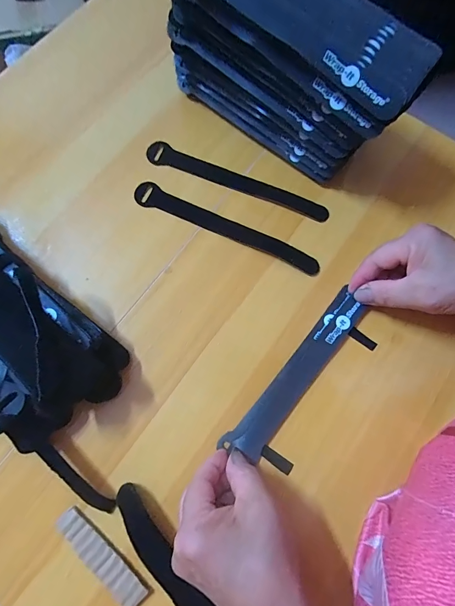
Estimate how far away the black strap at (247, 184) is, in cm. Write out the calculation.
Endpoints: (147, 149), (329, 212)
True span ≈ 20.1 cm
Apparent span = √((329 - 147)² + (212 - 149)²) = 193 px
Focal length ≈ 340 px
Depth = focal length · true span / apparent span = 340 · 20.1 / 193 = 35.4 cm
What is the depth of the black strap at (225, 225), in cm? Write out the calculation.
Endpoints: (135, 189), (319, 272)
True span ≈ 20.1 cm
Apparent span = √((319 - 135)² + (272 - 189)²) = 202 px
Depth = focal length · true span / apparent span = 340 · 20.1 / 202 = 33.8 cm
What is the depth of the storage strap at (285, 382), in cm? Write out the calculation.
Endpoints: (366, 308), (245, 458)
True span ≈ 17.3 cm
Apparent span = √((366 - 245)² + (458 - 308)²) = 193 px
Depth = focal length · true span / apparent span = 340 · 17.3 / 193 = 30.5 cm
